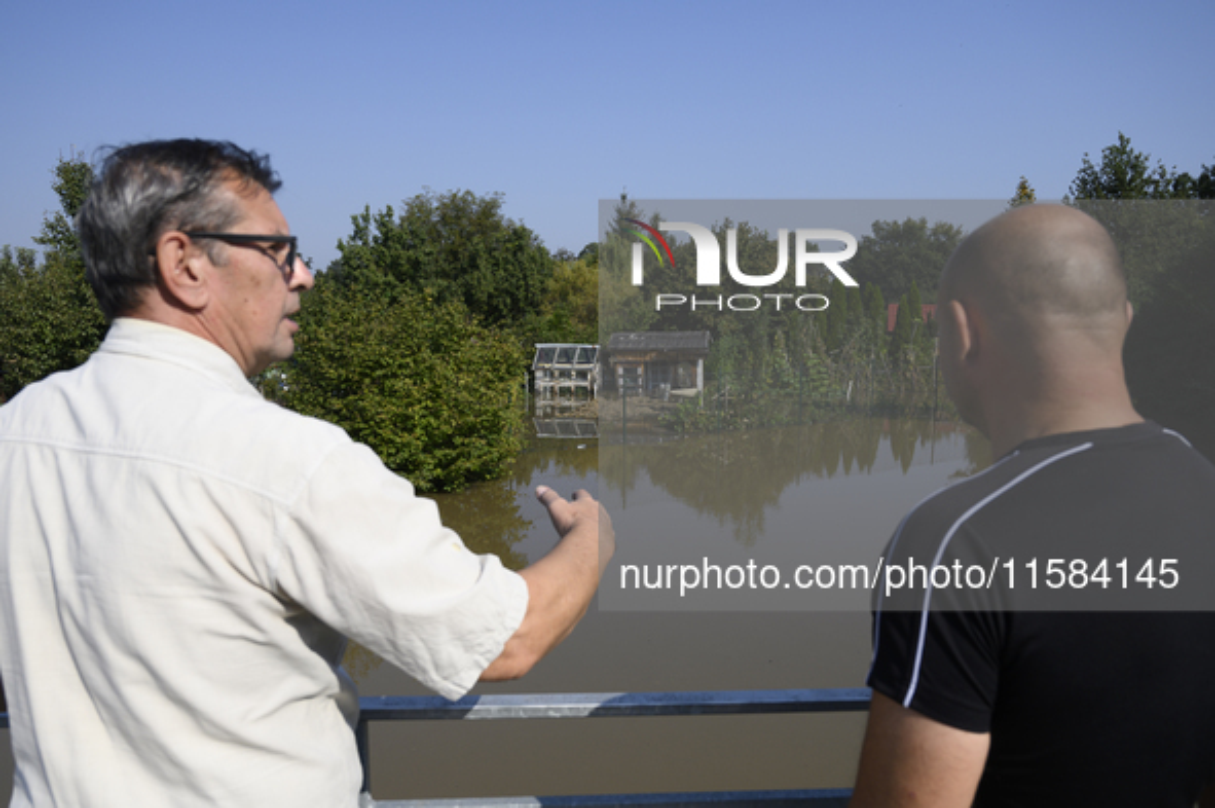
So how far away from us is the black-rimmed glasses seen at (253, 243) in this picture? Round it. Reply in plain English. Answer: It's roughly 1.13 meters from the lens.
